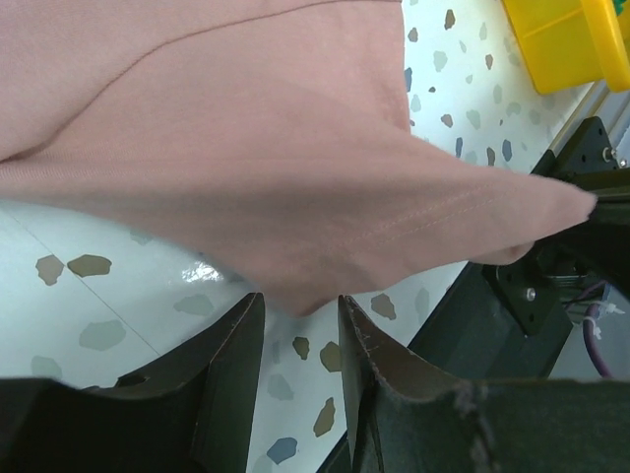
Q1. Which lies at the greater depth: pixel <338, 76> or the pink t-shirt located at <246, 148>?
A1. Pixel <338, 76>, by depth.

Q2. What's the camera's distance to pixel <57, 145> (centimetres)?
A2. Its depth is about 13.6 centimeters.

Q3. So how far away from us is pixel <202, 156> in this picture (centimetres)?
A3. Estimated at 15.9 centimeters.

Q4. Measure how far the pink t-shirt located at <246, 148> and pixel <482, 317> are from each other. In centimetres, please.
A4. roughly 19.1 centimeters

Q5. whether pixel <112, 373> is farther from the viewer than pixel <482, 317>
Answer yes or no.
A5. no

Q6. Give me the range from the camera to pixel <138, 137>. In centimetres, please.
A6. Approximately 14.9 centimeters.

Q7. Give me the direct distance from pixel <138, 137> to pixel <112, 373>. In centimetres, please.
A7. About 9.2 centimeters apart.

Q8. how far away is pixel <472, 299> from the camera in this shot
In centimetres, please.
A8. I'd estimate 25.3 centimeters.

